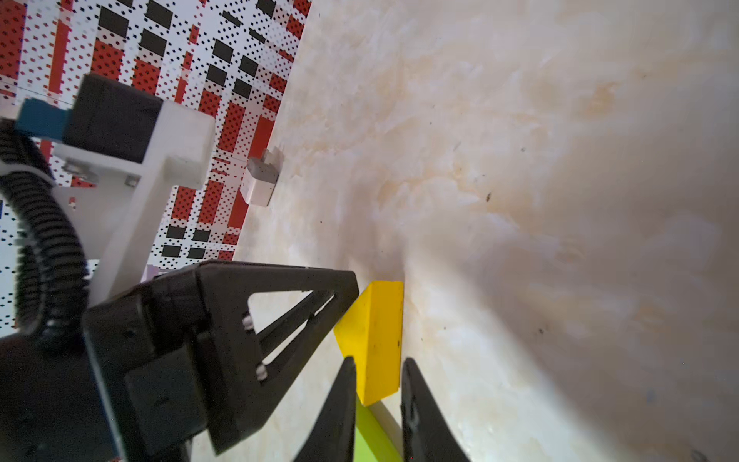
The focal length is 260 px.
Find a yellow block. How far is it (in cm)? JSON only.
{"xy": [368, 331], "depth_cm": 13.9}
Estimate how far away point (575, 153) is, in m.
0.11
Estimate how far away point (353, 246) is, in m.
0.20
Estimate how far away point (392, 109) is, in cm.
19.1
